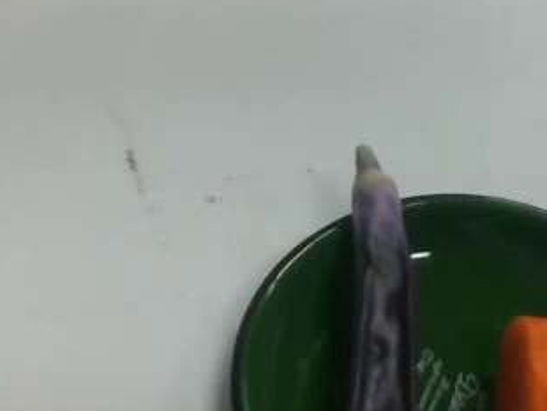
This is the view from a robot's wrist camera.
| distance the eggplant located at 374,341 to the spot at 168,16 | 33.5 cm. |
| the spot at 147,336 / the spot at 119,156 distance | 14.0 cm. |
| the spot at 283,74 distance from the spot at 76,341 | 23.6 cm. |
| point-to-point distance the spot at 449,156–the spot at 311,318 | 15.3 cm. |
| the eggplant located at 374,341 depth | 50.7 cm. |
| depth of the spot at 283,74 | 70.3 cm. |
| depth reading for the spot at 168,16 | 74.9 cm. |
